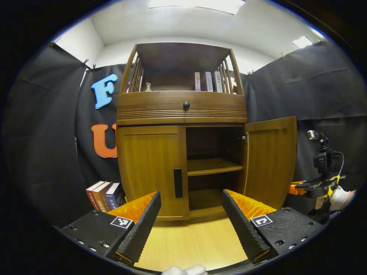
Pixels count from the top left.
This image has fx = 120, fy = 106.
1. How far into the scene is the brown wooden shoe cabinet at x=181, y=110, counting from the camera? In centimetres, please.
Depth: 44.4 cm.
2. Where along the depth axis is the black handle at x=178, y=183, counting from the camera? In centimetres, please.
42.7 cm from the camera.
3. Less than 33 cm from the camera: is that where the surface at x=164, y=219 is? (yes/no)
no
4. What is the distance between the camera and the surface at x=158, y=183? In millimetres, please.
437 mm, roughly.
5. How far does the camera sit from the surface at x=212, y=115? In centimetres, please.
The depth is 45.3 cm.
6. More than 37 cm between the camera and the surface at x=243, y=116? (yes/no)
yes
